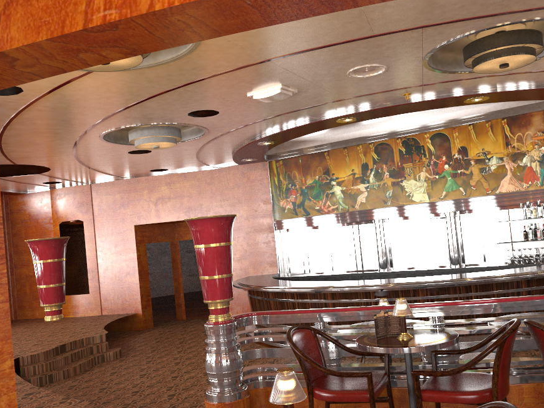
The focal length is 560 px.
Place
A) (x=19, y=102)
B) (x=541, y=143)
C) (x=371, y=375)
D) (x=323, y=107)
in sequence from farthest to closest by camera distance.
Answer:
(x=541, y=143) → (x=323, y=107) → (x=19, y=102) → (x=371, y=375)

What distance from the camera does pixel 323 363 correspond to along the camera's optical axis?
3.81 meters

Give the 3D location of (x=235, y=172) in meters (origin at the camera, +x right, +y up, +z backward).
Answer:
(-0.83, 0.71, -12.58)

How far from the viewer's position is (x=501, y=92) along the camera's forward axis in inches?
303

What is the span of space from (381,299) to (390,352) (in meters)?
1.60

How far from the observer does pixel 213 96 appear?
676 centimetres

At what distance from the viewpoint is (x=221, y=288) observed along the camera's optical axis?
3.95 metres

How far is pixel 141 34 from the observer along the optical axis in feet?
5.38

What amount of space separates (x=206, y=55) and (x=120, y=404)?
168 inches

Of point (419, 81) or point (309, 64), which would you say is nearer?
point (309, 64)

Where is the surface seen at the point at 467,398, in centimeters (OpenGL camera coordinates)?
(110, -110, -308)

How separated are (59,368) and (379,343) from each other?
22.4 feet

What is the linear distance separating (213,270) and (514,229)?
7.54m

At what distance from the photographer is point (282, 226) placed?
12.2 meters

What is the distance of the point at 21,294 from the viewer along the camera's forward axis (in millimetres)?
14174

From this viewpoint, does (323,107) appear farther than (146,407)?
Yes

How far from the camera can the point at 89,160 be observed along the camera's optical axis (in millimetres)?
10460

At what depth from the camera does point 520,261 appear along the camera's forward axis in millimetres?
9349

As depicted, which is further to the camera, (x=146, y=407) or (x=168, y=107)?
(x=168, y=107)

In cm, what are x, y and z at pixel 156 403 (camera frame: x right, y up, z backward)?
(-137, -238, -657)

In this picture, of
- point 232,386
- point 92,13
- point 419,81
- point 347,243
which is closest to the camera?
point 92,13

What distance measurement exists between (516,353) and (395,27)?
185 inches

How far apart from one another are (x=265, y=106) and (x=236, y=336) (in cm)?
417
